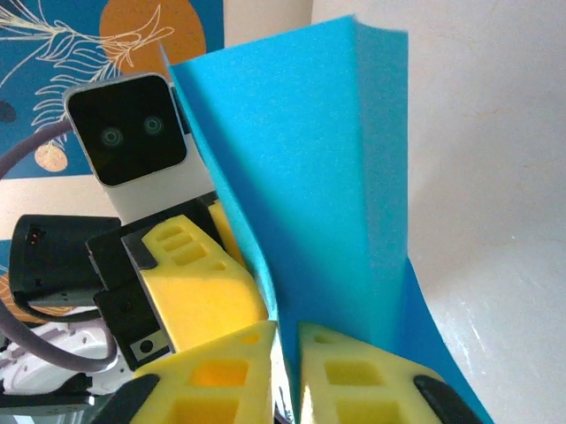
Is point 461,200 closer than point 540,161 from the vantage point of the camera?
No

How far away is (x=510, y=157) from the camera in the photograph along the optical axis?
0.718ft

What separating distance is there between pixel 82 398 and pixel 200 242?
406mm

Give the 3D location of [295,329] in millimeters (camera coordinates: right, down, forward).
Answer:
(4, 29, 85)

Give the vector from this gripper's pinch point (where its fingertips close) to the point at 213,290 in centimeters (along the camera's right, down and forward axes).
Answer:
(-2.1, -1.1, 0.7)

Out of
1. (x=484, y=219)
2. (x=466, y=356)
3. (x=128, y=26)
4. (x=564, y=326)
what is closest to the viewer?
(x=564, y=326)

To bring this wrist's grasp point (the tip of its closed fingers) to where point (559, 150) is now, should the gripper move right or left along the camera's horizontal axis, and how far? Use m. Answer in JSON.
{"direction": "right", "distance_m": 0.152}

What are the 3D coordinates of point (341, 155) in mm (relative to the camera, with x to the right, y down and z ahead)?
(12, -12, 72)

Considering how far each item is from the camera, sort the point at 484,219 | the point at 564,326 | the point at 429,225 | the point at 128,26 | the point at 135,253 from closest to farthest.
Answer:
the point at 135,253 → the point at 564,326 → the point at 484,219 → the point at 429,225 → the point at 128,26

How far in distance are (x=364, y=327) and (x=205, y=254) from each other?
57 mm

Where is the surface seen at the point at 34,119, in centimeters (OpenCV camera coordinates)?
(-38.9, -14.6, 54.3)

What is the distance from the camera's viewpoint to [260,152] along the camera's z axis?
0.263 feet

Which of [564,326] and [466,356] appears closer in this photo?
[564,326]

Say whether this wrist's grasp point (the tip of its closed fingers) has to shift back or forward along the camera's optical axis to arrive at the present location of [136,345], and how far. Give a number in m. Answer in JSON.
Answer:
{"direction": "forward", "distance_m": 0.067}

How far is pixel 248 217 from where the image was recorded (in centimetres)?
8.8

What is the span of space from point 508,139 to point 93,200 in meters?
0.643

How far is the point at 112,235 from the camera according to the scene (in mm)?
150

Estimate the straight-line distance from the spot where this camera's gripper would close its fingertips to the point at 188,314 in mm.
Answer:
32

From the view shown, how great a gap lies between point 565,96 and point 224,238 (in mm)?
194

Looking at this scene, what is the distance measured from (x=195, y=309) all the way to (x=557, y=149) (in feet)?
0.682

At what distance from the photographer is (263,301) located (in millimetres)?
99

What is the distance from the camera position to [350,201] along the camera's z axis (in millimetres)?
74

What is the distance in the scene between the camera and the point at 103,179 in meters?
0.156

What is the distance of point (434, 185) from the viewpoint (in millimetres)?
291

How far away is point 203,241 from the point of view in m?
0.121

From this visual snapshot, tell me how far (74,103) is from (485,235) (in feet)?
0.845

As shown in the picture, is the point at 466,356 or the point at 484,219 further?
the point at 466,356
